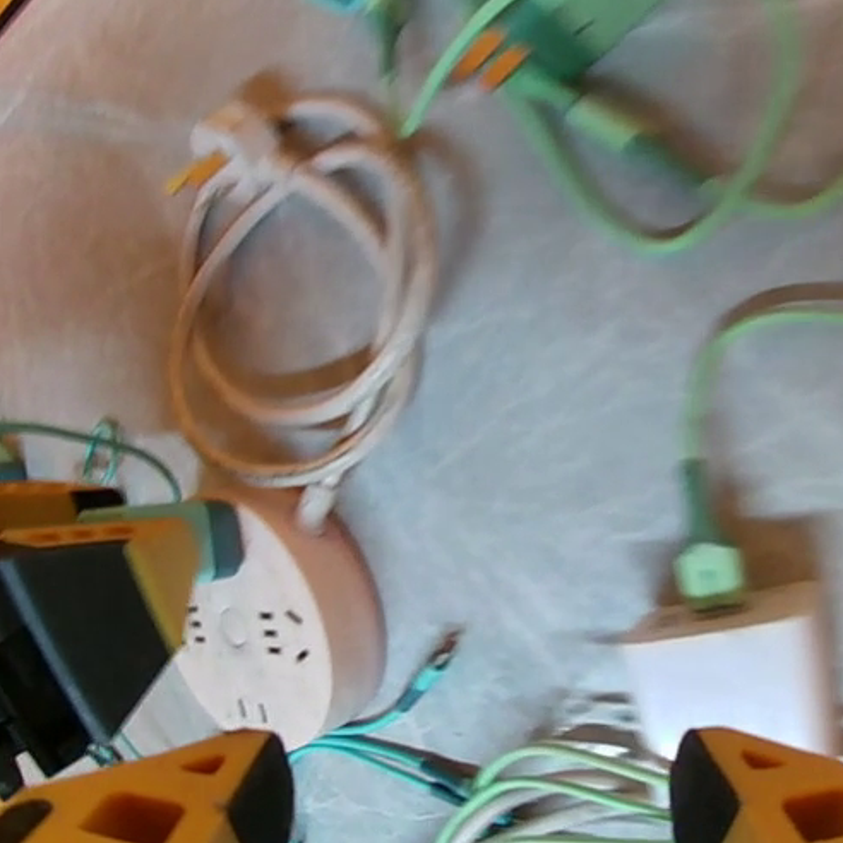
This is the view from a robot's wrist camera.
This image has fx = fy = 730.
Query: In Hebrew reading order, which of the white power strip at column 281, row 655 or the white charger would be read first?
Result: the white charger
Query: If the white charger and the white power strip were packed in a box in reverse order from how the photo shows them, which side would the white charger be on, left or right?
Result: left
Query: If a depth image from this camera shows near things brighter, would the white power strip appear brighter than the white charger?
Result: no
